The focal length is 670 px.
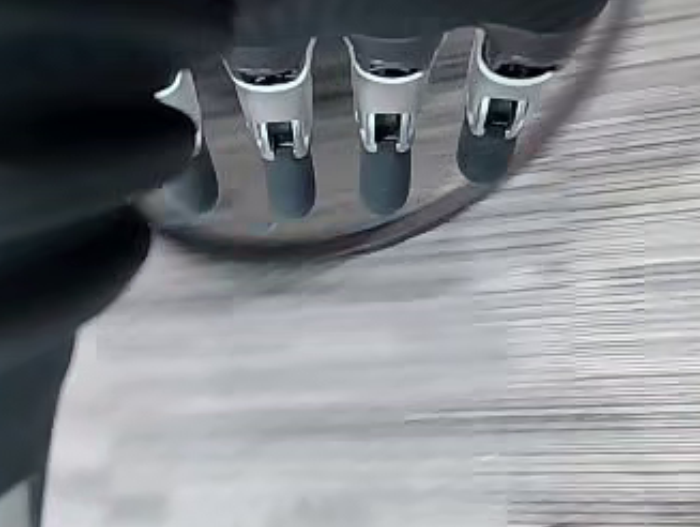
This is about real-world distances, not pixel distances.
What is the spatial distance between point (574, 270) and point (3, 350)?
606 millimetres

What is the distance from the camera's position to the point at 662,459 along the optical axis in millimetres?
570

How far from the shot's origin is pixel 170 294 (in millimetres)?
730

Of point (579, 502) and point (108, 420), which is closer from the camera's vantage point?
point (579, 502)

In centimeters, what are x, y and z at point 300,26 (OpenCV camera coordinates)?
(-0.5, -2.6, 7.1)

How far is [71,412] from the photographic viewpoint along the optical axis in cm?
73.9

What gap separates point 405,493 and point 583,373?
19.1cm

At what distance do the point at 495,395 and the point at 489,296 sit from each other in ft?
0.291

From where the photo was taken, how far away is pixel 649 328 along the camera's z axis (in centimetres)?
58.8

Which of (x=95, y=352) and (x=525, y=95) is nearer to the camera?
(x=525, y=95)

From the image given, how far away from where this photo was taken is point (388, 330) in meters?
0.654

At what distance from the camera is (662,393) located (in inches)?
22.71

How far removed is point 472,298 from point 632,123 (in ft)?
0.722

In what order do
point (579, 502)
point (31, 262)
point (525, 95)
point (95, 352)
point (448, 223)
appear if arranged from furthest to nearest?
point (95, 352)
point (448, 223)
point (579, 502)
point (525, 95)
point (31, 262)

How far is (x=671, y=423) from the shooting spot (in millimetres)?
572

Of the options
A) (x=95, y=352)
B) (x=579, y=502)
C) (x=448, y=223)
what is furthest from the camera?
(x=95, y=352)

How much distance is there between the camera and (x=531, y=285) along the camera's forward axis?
62.2cm

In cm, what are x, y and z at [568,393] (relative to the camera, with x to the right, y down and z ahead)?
(18.9, 11.1, 59.7)

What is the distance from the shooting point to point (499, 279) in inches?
24.92

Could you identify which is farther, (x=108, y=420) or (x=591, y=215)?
(x=108, y=420)

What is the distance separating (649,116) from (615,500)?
1.107 feet

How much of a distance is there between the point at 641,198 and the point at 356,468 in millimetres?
357

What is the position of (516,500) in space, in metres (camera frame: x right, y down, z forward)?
(0.143, 0.202, 0.598)
